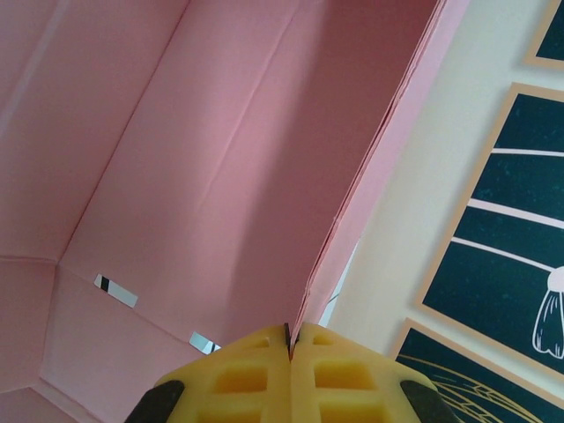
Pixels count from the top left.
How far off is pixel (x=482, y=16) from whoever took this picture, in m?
Depth: 0.431m.

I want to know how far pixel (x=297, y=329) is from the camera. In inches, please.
Depth: 3.2in.

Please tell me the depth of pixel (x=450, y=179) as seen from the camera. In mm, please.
It's 474mm away.

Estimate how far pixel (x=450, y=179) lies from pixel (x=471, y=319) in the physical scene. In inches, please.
They're about 7.8in apart.

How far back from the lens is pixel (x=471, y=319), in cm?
48.3cm or so.

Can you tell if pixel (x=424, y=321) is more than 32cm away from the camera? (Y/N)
Y

